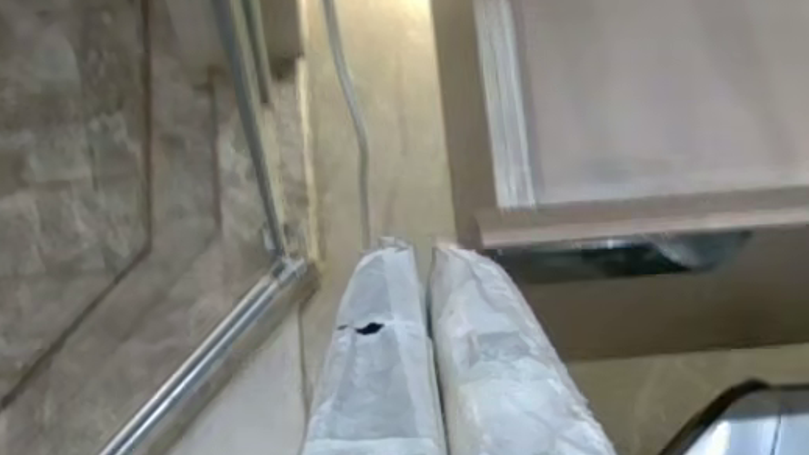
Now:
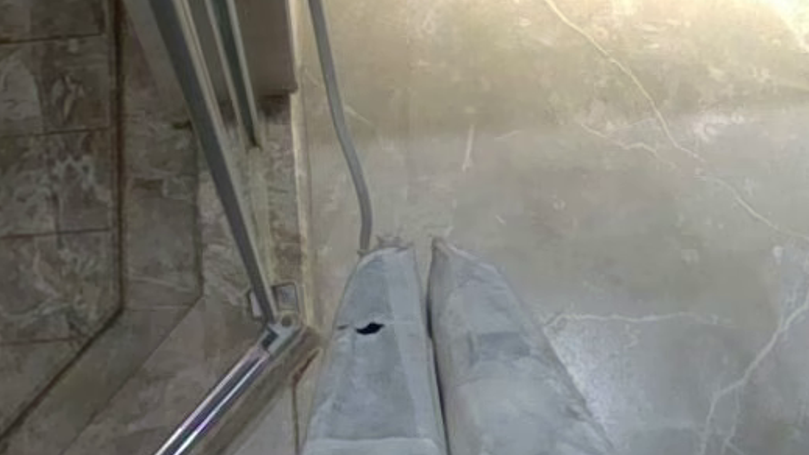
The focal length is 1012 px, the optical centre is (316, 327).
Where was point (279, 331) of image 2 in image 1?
[288, 263]
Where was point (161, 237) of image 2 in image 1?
[184, 184]
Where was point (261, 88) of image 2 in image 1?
[273, 55]
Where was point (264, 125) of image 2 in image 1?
[275, 87]
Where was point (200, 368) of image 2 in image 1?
[218, 296]
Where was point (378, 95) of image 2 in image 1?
[375, 63]
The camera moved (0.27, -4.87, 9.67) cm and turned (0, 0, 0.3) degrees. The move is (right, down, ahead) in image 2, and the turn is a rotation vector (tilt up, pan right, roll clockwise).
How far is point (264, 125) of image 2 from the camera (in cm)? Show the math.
In image 1: (275, 87)
Lens distortion: small
Corrected for the turn = (275, 87) rotated by (0, 0, -0.3) degrees = (274, 87)
Disparity in y = 87 - 125 = -38 px
Pixels from centre = 87 - 327 = -240 px
Depth = (focal length * move down - pixels from centre * move ahead) / disparity = (1012 * (-4.87) - (-240) * 9.67) / (-38) = (-4928.44 - (-2320.8)) / (-38) = -2607.64 / (-38) = 68.6 cm
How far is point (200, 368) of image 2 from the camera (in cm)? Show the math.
In image 1: (218, 296)
Lens distortion: small
Corrected for the turn = (218, 296) rotated by (0, 0, -0.3) degrees = (218, 297)
Disparity in y = 297 - 368 = -71 px
Pixels from centre = 297 - 327 = -30 px
Depth = (focal length * move down - pixels from centre * move ahead) / disparity = (1012 * (-4.87) - (-30) * 9.67) / (-71) = (-4928.44 - (-290.1)) / (-71) = -4638.34 / (-71) = 65.3 cm
